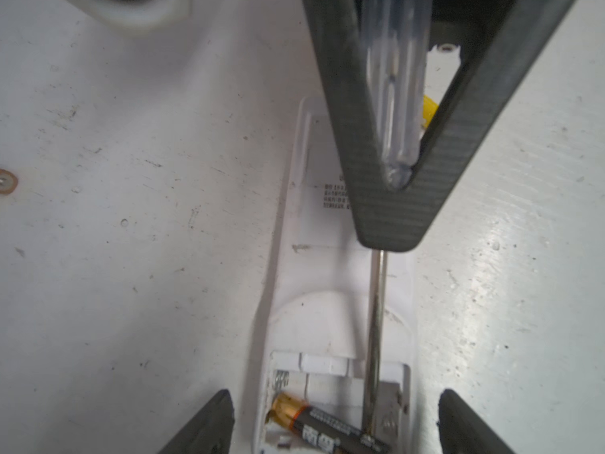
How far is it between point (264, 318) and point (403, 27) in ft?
0.335

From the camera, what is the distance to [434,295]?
0.108 m

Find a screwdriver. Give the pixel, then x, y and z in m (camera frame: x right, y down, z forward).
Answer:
[374, 328], at (0.024, 0.032, 0.085)

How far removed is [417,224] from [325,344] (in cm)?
5.5

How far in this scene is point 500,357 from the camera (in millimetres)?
99

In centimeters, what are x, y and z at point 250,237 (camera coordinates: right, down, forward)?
(-2.2, 0.6, 12.3)

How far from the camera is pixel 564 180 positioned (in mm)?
116

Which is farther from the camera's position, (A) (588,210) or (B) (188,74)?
(B) (188,74)

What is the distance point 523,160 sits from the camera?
0.121 metres

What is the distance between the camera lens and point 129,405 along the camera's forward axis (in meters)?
0.110

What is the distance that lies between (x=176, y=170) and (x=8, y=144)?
0.281 feet

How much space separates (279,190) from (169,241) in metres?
0.054

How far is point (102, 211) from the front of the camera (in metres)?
0.135

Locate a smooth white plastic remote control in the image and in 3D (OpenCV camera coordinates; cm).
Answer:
(316, 319), at (0.6, 3.3, 9.9)

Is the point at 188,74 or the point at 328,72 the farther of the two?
the point at 188,74

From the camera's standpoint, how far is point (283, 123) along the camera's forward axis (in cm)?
13.8

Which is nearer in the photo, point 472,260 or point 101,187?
point 472,260

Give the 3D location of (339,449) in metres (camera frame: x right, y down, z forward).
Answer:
(0.013, 0.072, 0.087)

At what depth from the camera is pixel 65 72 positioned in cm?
16.1
